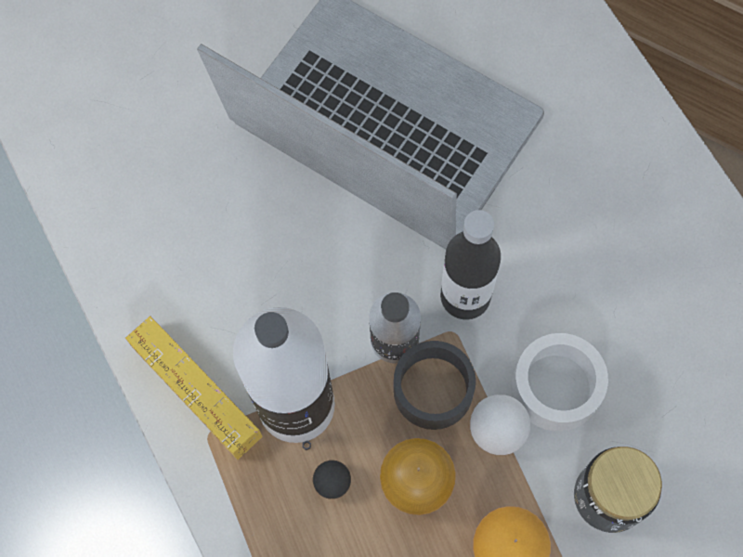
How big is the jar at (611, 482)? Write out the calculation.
Actual size ≈ 7.9 cm
Edge pixels: (590, 461), (646, 517)
Apparent size = √((646 − 590)² + (517 − 461)²) = 79 px
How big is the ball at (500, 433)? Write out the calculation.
Actual size ≈ 6.5 cm
Edge pixels: (500, 395), (500, 454)
Apparent size = 454 − 395 = 59 px
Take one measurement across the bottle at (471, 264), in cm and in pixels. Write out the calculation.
Actual size ≈ 5.7 cm
Edge pixels: (445, 259), (497, 270)
Apparent size = √((497 − 445)² + (270 − 259)²) = 53 px
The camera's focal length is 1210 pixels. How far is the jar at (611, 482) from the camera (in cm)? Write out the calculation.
Depth = focal length × actual size ÷ apparent size = 1210 × 7.9 ÷ 79 = 121.0 cm
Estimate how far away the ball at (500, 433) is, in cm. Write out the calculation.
Depth = focal length × actual size ÷ apparent size = 1210 × 6.5 ÷ 59 = 133.3 cm
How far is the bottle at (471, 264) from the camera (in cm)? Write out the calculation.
Depth = focal length × actual size ÷ apparent size = 1210 × 5.7 ÷ 53 = 130.1 cm
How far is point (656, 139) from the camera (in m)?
1.485
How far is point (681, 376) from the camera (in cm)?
138.8
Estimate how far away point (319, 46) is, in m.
1.520
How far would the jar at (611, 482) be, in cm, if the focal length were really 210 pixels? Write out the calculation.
Depth = focal length × actual size ÷ apparent size = 210 × 7.9 ÷ 79 = 21.0 cm
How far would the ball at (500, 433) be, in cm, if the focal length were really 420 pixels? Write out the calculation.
Depth = focal length × actual size ÷ apparent size = 420 × 6.5 ÷ 59 = 46.3 cm
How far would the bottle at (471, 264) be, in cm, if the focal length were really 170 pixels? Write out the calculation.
Depth = focal length × actual size ÷ apparent size = 170 × 5.7 ÷ 53 = 18.3 cm
